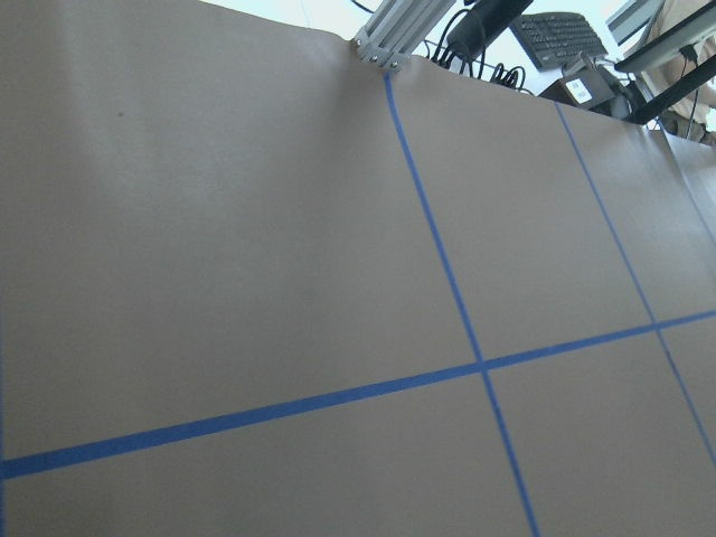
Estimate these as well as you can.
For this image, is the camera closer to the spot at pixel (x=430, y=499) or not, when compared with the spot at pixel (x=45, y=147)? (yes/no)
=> No.
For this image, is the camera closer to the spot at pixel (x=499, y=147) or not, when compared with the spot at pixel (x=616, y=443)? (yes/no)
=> No.
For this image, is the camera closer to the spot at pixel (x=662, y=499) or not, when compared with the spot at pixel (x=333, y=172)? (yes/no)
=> No.
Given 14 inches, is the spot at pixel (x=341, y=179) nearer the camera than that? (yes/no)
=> No.
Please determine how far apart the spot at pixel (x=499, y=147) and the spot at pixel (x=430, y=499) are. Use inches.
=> 19.0 inches.
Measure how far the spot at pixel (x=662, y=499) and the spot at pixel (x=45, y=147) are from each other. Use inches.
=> 28.0 inches.
